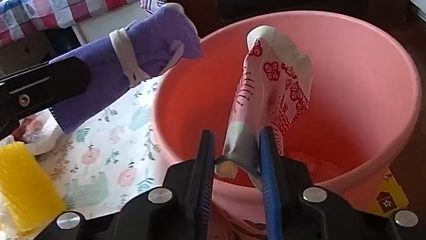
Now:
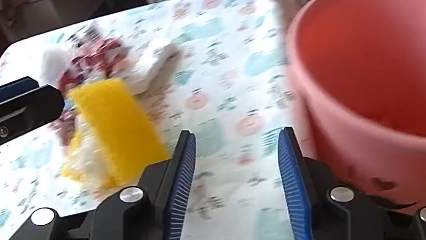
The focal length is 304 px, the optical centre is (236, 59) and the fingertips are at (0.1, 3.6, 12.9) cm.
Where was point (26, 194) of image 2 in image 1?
out of view
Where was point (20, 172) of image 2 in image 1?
out of view
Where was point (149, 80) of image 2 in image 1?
[54, 138]
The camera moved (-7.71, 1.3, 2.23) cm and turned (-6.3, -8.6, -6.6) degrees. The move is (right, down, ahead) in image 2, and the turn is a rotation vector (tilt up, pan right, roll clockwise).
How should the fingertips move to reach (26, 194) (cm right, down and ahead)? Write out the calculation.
Same point in image 1: out of view, so can't triangulate
Estimated depth ≈ 22.0 cm
Right of the camera ≈ -20.4 cm
Down from the camera ≈ 13.0 cm
From the fingertips = (right, down, depth) - fingertips = (-20.4, 13.0, 22.0) - (0.1, 3.6, 12.9) = (-20.5, 9.4, 9.1) cm
Would the fingertips close on that exact spot? no
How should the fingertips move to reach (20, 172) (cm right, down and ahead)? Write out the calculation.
Same point in image 1: out of view, so can't triangulate
Estimated depth ≈ 24.3 cm
Right of the camera ≈ -22.7 cm
Down from the camera ≈ 11.9 cm
From the fingertips = (right, down, depth) - fingertips = (-22.7, 11.9, 24.3) - (0.1, 3.6, 12.9) = (-22.8, 8.3, 11.4) cm
Would the fingertips close on that exact spot? no
